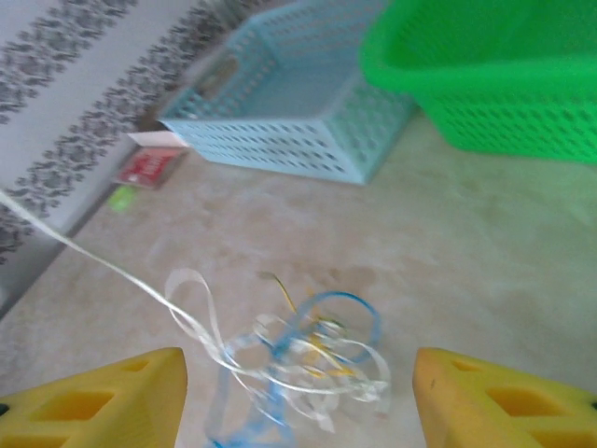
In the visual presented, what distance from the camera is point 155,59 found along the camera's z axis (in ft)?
2.27

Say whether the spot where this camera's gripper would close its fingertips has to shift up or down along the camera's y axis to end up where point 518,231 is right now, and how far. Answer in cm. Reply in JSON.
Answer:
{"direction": "up", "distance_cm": 3.3}

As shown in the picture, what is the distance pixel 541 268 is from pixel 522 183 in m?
0.06

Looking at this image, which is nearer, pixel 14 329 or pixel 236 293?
pixel 236 293

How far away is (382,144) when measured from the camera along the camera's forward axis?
315 mm

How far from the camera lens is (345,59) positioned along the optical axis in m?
0.46

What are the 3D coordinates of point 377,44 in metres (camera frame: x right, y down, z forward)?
(0.055, -0.128, 0.253)

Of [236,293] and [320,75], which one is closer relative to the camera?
[236,293]

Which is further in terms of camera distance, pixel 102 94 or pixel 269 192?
pixel 102 94

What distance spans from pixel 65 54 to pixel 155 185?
28.6 centimetres

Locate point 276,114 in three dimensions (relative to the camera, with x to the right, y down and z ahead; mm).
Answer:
(-29, -147, 473)

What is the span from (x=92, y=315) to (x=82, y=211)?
12.03 inches

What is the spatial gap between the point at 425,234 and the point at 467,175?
5.6 centimetres

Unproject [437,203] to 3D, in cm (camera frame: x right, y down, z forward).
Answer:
(10.0, -1.7, 26.4)

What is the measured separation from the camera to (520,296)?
0.653 ft

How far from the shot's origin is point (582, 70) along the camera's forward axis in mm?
146

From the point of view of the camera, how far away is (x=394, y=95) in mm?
307

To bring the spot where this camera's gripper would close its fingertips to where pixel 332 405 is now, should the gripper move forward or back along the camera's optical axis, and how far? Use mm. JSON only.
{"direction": "forward", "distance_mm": 123}

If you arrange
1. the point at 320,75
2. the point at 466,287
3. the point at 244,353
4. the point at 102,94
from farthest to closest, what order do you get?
the point at 102,94, the point at 320,75, the point at 244,353, the point at 466,287

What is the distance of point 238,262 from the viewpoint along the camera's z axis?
339 millimetres

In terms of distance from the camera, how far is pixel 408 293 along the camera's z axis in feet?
0.77

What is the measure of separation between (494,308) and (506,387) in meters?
0.15

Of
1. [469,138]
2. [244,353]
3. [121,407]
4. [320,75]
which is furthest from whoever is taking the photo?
[320,75]

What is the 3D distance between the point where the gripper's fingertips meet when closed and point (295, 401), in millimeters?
155

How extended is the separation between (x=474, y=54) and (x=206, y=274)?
0.30 m

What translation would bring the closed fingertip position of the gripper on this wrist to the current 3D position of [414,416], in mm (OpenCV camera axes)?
(60, 63, 97)

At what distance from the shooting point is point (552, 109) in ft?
0.60
